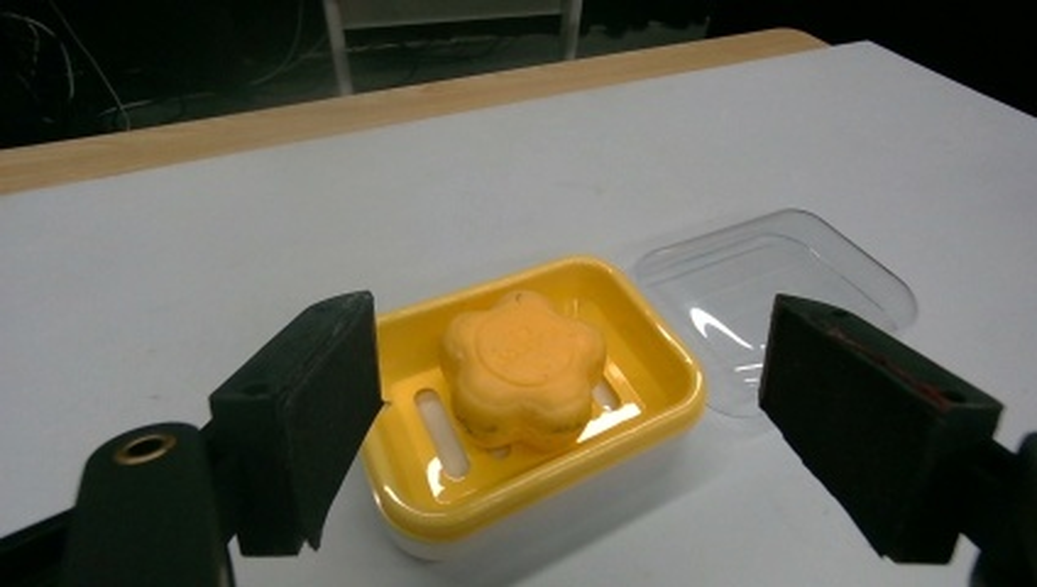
Longest visible extent of the small yellow tray?
A) 8 cm B) 21 cm C) 33 cm D) 13 cm
Answer: D) 13 cm
will need to grip the yellow flower-shaped soap, how wide is it
A) 3 cm B) 2 cm C) 1 cm D) 6 cm
Answer: D) 6 cm
What depth would a depth sensor at the camera report for the small yellow tray?
A) 11 cm B) 22 cm
Answer: B) 22 cm
What's the distance to the yellow flower-shaped soap from the camera position?
A) 19 cm B) 10 cm C) 5 cm D) 37 cm
Answer: A) 19 cm
